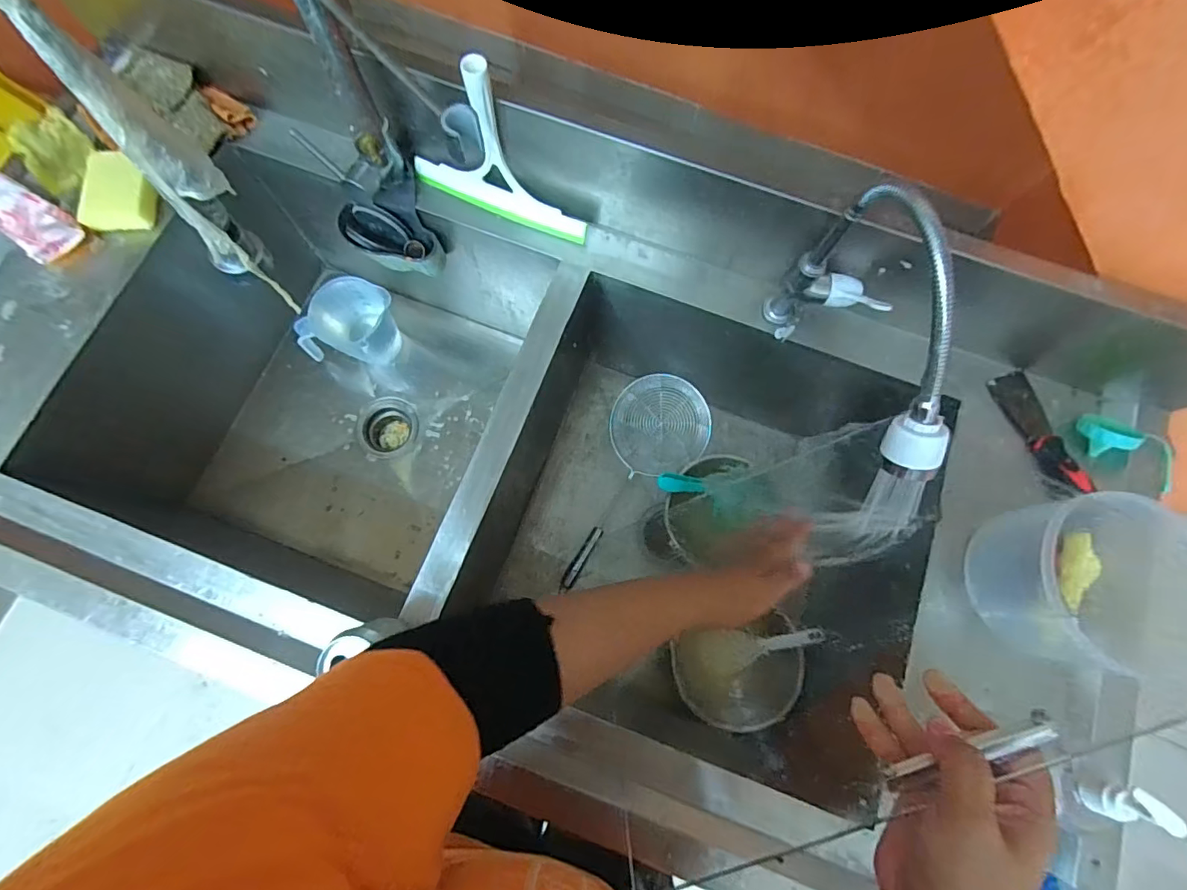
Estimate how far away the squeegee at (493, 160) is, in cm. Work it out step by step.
Endpoints: (414, 158), (586, 236)
Real span ≈ 22.3 cm
Span in pixels = √((586 - 414)² + (236 - 158)²) = 189 px
Focal length ≈ 520 px
Distance = focal length · real span / span in pixels = 520 · 22.3 / 189 = 61.4 cm
